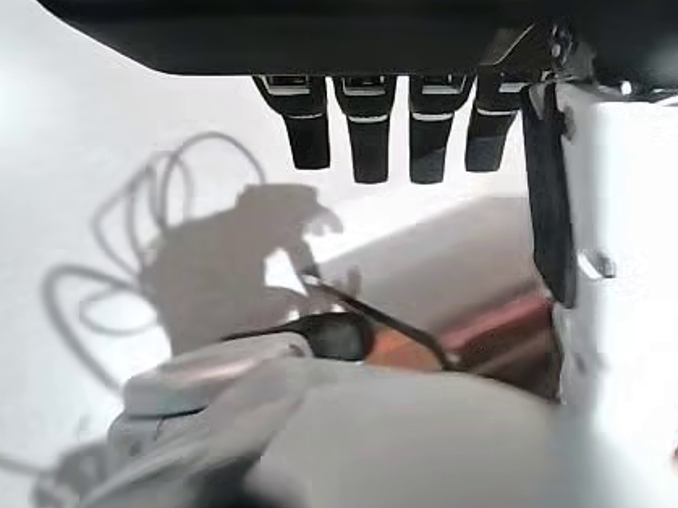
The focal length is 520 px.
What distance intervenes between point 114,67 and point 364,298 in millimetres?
368

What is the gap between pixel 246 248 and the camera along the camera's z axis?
1.952 feet

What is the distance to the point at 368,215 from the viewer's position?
0.62 meters

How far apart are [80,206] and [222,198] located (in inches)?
5.36

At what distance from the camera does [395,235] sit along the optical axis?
2.064ft

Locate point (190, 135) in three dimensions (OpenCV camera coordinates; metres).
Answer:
(-0.160, -0.131, 0.588)

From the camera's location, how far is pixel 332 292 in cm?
61.1

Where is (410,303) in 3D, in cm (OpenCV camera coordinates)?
(8.6, 5.9, 62.7)

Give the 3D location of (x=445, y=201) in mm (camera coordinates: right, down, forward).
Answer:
(134, -66, 643)

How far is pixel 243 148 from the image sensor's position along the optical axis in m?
0.60

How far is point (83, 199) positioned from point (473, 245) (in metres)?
0.44

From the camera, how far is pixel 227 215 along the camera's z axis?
0.59 meters

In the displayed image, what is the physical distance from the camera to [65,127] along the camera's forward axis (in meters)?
0.56

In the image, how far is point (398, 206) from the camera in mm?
631

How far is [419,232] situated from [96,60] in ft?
1.31

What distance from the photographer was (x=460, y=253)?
0.64 m

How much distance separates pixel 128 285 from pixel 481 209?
0.41 meters

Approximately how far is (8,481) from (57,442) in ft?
0.17
